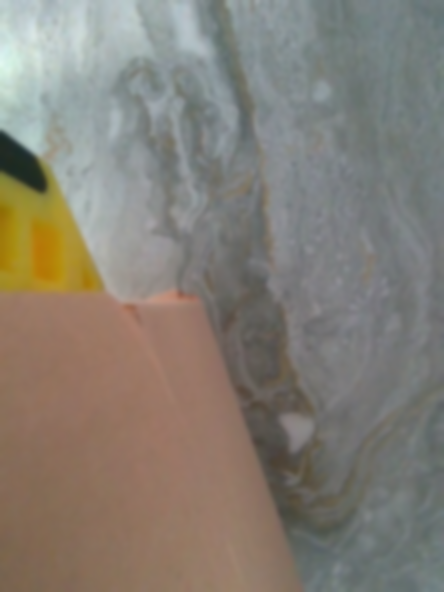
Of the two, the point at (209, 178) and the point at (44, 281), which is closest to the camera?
the point at (44, 281)
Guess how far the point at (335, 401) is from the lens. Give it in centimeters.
19.1 cm
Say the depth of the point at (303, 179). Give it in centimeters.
19.1 cm
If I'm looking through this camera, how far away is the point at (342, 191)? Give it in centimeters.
18.8 cm
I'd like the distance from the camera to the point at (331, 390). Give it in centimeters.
19.1 cm
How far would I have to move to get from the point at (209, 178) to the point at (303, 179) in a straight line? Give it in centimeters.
5.0 cm
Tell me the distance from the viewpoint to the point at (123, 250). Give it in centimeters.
21.0 cm
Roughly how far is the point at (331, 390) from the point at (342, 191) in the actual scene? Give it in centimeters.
10.4 cm
